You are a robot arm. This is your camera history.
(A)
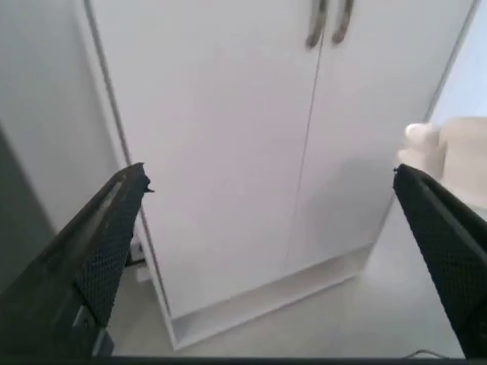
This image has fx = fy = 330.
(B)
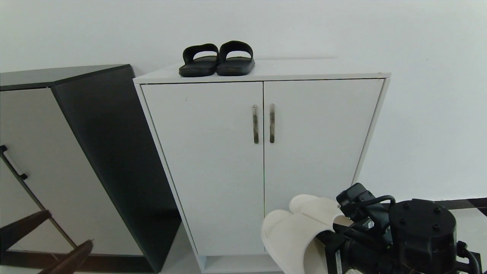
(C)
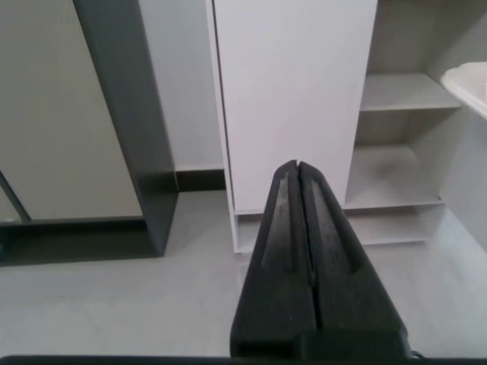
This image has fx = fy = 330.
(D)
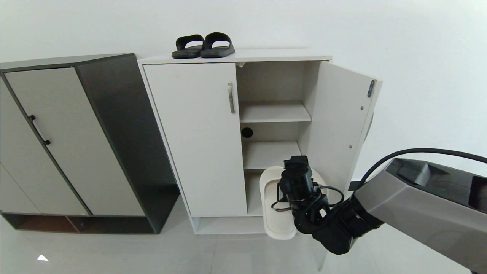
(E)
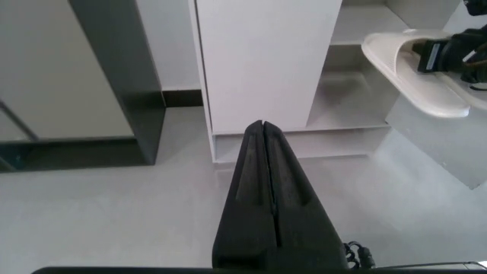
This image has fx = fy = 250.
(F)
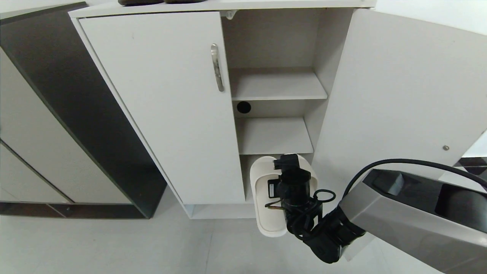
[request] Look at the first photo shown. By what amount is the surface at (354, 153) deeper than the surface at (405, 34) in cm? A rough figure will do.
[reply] 9 centimetres
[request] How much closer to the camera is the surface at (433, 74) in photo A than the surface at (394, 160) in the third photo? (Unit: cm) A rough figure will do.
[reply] 29 centimetres
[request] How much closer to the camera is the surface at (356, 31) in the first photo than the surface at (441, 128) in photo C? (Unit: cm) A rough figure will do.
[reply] 26 centimetres
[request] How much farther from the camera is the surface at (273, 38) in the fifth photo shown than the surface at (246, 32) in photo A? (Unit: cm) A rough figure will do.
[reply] 11 centimetres
